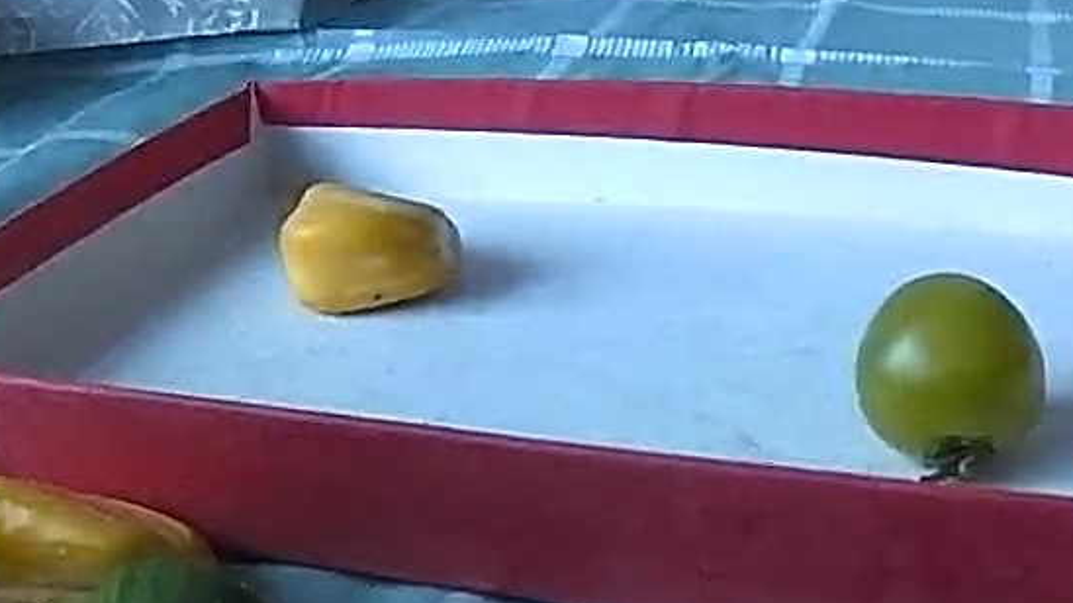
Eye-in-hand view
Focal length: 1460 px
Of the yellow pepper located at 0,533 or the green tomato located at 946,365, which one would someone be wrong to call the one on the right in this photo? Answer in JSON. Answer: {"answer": "the yellow pepper"}
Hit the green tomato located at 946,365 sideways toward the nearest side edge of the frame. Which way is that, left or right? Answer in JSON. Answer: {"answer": "right"}
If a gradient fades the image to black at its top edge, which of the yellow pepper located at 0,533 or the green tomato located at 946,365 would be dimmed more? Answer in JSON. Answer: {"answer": "the green tomato"}
